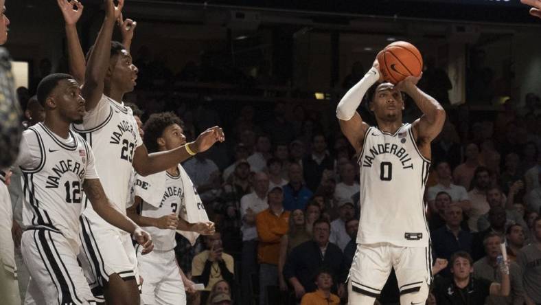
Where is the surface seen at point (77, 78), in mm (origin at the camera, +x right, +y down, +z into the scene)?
(-1346, -514, 6457)

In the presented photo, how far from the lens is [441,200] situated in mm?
11969

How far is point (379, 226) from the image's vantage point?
22.7 feet

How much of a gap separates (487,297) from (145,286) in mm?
4872

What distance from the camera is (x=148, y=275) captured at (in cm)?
760

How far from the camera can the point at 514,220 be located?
1249cm

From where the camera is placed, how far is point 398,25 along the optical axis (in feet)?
51.4

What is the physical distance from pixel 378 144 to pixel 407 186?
391 millimetres

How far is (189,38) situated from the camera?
16328 mm

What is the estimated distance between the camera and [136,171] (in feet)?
22.7

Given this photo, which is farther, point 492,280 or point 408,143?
point 492,280

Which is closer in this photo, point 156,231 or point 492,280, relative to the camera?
point 156,231

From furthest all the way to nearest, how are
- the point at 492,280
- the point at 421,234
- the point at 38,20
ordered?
the point at 38,20
the point at 492,280
the point at 421,234

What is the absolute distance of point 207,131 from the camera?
667 centimetres

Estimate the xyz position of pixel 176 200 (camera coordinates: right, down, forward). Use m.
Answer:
(-0.79, 0.40, 7.86)

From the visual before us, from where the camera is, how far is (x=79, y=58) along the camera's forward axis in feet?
21.0

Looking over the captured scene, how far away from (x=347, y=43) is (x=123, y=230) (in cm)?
1199

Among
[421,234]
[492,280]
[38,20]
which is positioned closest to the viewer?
[421,234]

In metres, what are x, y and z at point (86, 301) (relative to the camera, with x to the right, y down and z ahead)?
(-1.12, 0.91, 5.63)

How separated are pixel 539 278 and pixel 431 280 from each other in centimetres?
498

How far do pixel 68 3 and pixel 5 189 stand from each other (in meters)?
1.54

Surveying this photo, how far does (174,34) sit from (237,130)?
3.16 metres

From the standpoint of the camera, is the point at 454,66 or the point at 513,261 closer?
the point at 513,261
